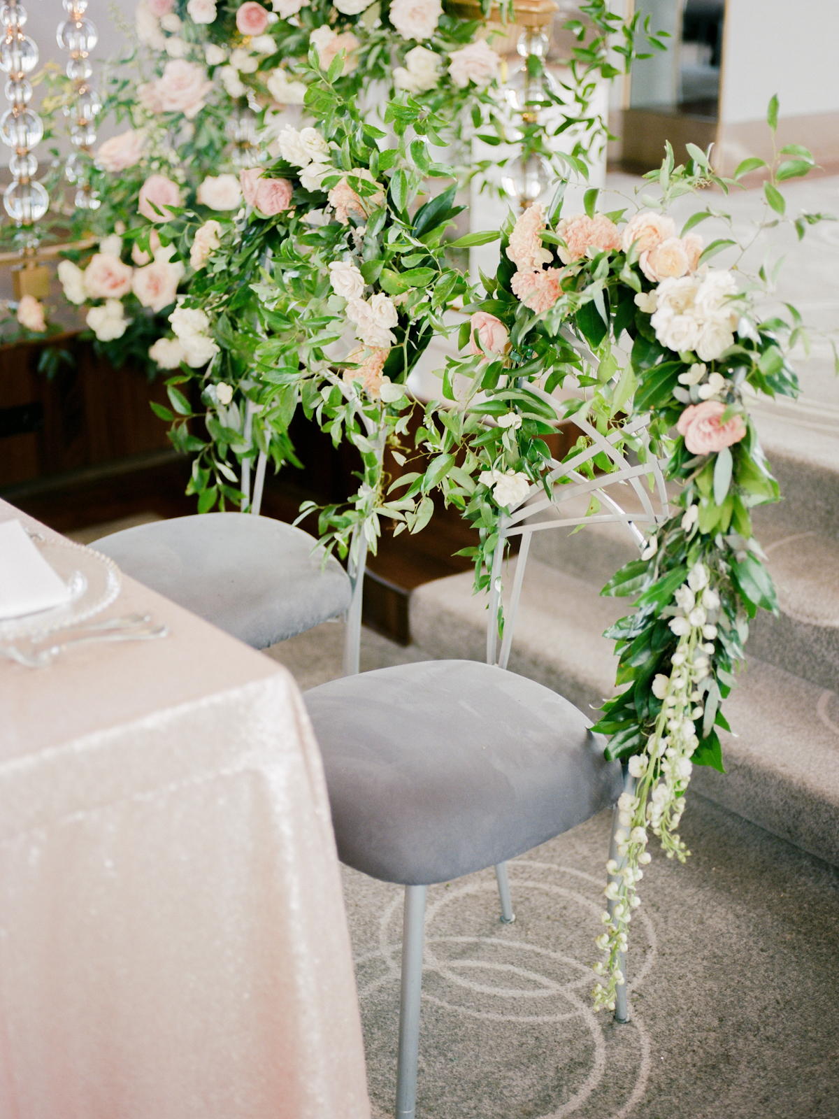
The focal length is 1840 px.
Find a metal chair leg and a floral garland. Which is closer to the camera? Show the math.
Metal chair leg: pixel (611, 906), depth ≈ 249.5 cm
Floral garland: pixel (699, 438), depth ≈ 212.5 cm
Depths: 212.5 < 249.5
Answer: floral garland
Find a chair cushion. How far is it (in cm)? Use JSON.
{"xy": [453, 768], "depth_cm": 233.3}
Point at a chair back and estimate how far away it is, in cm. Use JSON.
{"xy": [561, 496], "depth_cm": 250.5}
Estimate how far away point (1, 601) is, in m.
2.031
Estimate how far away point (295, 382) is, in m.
2.604
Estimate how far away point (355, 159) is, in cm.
248.7
